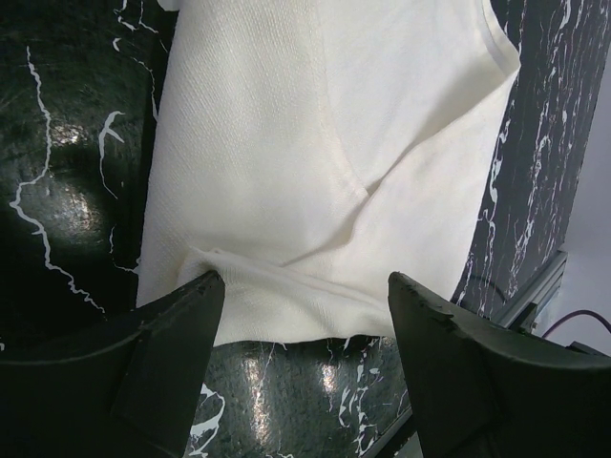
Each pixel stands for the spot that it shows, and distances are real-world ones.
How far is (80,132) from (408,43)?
0.172 meters

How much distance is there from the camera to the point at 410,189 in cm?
23.3

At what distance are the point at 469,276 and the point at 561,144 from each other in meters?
0.282

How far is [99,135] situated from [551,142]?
0.522m

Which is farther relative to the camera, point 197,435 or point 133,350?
point 197,435

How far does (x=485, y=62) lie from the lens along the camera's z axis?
258 millimetres

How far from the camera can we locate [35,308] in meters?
0.113

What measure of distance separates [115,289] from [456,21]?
24.4cm

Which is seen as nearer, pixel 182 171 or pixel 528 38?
pixel 182 171

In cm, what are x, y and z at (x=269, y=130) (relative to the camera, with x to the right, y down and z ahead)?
(-1.5, -4.2, 15.2)

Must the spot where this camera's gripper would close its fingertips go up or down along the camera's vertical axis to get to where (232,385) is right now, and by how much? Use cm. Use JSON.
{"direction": "down", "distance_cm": 5.4}

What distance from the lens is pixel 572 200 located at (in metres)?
0.647

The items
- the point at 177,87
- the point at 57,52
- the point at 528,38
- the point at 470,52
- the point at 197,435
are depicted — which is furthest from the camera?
the point at 528,38

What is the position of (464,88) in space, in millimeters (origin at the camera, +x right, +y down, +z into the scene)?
(106, -97, 248)

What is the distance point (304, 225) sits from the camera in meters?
0.179

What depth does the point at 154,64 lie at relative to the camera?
12.0cm

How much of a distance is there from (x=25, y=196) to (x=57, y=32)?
0.046m

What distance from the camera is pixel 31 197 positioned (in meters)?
0.105

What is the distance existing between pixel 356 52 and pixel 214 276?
12.6 centimetres

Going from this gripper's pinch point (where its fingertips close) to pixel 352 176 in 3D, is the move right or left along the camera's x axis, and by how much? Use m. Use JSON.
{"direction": "right", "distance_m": 0.026}

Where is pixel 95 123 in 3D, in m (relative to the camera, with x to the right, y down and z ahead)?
(-0.064, -0.033, 0.112)

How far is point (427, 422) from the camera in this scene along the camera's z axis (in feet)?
0.334

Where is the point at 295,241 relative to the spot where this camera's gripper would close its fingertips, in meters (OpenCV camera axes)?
(-0.004, -0.015, 0.028)

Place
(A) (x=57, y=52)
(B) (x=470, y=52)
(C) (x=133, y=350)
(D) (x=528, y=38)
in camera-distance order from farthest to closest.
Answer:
(D) (x=528, y=38)
(B) (x=470, y=52)
(A) (x=57, y=52)
(C) (x=133, y=350)

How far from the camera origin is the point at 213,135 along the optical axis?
13.6cm

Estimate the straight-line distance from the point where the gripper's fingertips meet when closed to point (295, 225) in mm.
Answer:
34
